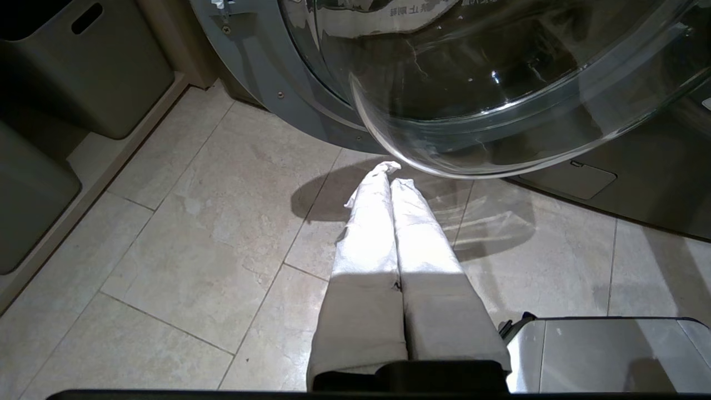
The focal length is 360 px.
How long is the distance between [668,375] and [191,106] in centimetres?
118.0

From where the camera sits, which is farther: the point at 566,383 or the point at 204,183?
the point at 204,183

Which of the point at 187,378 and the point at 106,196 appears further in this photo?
the point at 106,196

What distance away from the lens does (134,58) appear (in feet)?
2.940

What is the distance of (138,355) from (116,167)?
49.0 cm

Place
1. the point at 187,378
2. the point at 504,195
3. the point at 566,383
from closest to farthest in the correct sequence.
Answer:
the point at 566,383 < the point at 187,378 < the point at 504,195

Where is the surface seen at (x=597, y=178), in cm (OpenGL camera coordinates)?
(50.5, 5.6, -74.7)

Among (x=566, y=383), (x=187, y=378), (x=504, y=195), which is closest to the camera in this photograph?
(x=566, y=383)

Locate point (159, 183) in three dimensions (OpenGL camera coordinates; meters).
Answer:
(-0.517, 0.056, -0.927)

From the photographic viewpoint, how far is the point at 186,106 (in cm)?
104.6

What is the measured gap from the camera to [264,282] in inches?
31.51

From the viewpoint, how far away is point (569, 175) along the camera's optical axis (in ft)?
2.540

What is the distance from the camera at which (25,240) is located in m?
0.809

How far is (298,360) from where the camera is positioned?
2.363 feet

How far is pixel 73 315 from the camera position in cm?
78.2

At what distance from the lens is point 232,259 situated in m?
0.830

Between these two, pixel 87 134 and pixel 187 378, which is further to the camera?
pixel 87 134

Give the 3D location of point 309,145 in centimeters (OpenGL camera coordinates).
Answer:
(-13.1, 16.2, -96.7)

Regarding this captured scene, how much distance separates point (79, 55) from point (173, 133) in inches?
10.87

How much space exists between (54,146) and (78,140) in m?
0.061

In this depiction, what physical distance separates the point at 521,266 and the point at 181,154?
90.3cm

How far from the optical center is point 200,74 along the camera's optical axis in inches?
40.15

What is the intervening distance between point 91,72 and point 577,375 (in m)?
1.098
